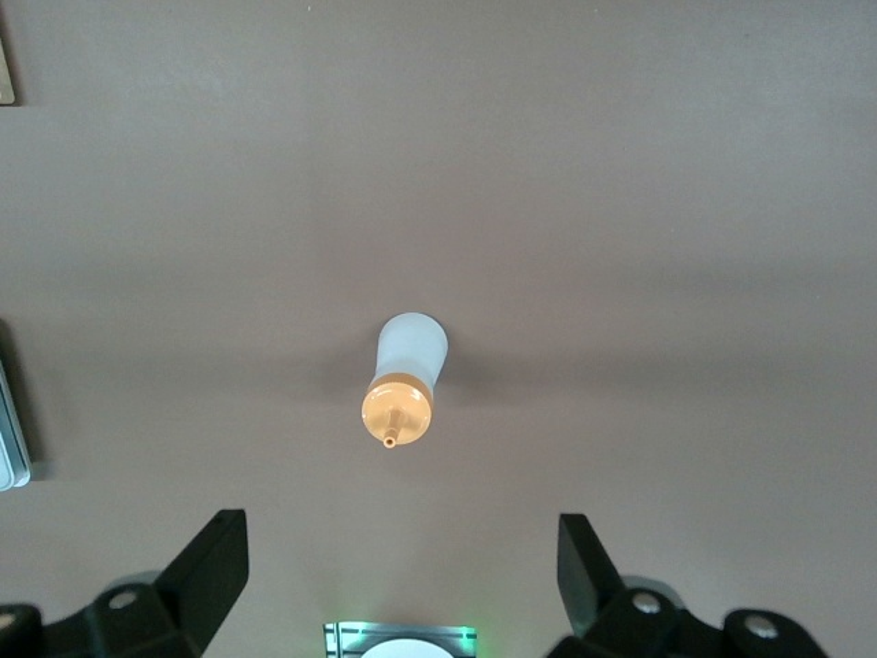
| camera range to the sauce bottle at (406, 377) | 16.2 inches |
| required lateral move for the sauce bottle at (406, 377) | left |
